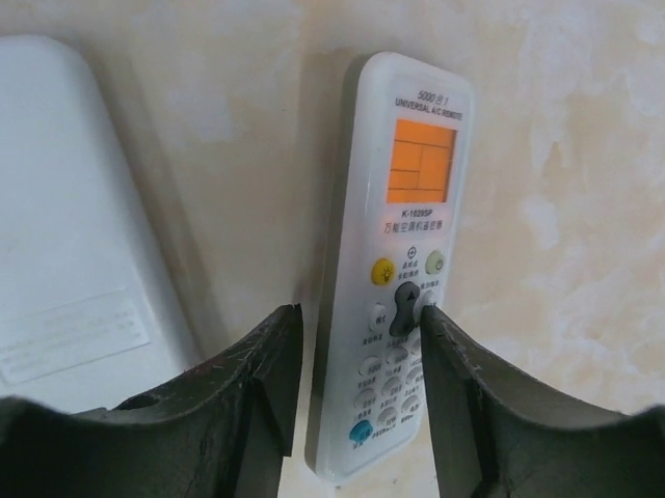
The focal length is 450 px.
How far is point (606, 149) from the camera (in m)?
0.18
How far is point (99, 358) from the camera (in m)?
0.13
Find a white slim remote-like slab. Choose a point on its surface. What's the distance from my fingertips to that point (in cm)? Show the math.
Where the fingertips would meet: at (359, 314), depth ≈ 14.9 cm
White slim remote-like slab: at (408, 125), depth ≈ 12.4 cm
Ahead = object depth - fingertip depth = 12.4 - 14.9 = -2.5 cm
Right of the fingertips ≈ 1.4 cm
Down from the fingertips ≈ -5.6 cm
Distance = sqrt(ahead^2 + right^2 + down^2) = sqrt((-2.5)^2 + 1.4^2 + (-5.6)^2) = 6.3 cm
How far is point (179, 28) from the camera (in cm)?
12.6
